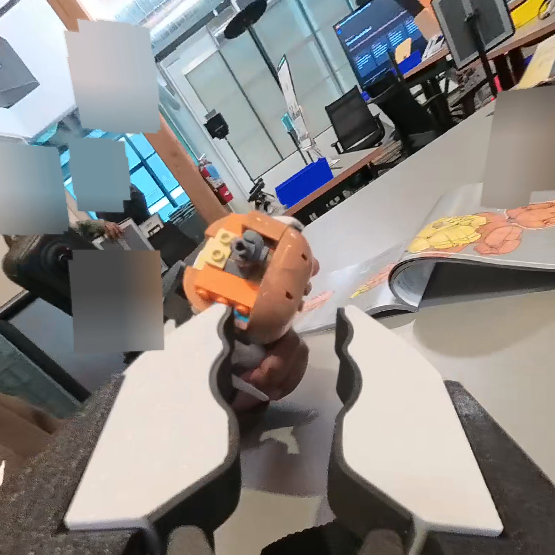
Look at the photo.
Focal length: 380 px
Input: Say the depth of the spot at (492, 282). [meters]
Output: 0.279 m.
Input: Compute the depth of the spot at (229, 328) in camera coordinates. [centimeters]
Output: The camera is 11.9 cm from the spot at (229, 328).
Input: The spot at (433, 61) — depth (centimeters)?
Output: Somewhere near 316.9 cm.
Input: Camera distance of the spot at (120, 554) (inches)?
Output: Depth: 2.1 in.
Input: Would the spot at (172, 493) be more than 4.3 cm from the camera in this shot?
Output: Yep
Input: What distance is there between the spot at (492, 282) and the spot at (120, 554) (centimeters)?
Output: The distance is about 29.4 cm.
